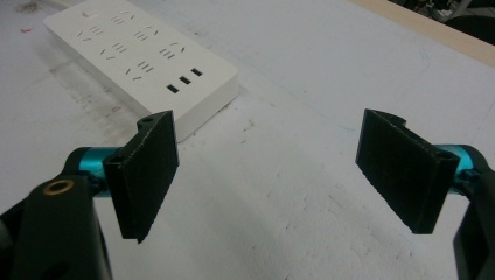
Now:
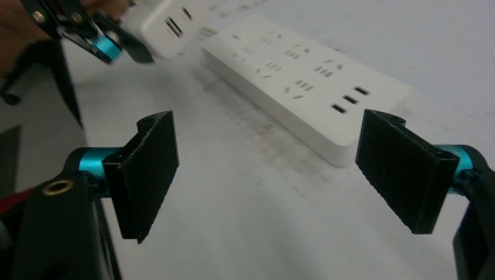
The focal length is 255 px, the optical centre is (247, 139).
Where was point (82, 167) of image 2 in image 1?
on the gripper
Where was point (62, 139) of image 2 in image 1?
out of view
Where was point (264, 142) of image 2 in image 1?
[109, 125]
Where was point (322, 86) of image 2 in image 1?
[162, 68]
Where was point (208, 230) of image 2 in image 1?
hidden
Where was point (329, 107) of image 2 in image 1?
[165, 88]
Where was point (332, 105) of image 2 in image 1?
[167, 86]
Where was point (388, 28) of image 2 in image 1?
[244, 15]
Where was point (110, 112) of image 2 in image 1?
out of view
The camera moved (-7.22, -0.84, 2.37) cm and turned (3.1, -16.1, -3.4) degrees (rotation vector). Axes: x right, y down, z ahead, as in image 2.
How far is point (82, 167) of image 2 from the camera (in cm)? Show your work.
Same point in image 1: it moves with the camera, so can't triangulate
Depth ≈ 8.0 cm
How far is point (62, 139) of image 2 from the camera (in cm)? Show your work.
Same point in image 1: out of view, so can't triangulate
Depth ≈ 119.8 cm
